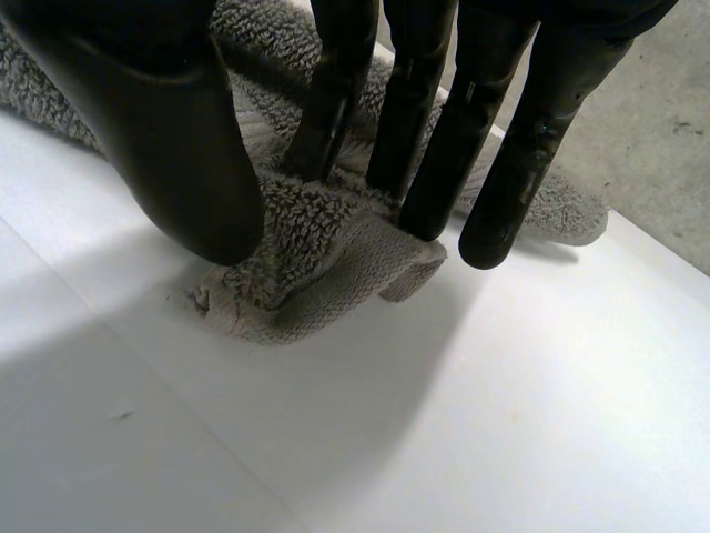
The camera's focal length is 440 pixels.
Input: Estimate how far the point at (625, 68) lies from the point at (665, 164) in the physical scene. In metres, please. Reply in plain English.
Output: Close to 0.115 m.
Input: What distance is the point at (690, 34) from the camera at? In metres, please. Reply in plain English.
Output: 0.436 m, roughly.
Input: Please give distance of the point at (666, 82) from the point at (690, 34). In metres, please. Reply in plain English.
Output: Straight line: 0.045 m.
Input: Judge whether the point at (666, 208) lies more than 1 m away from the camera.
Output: nope
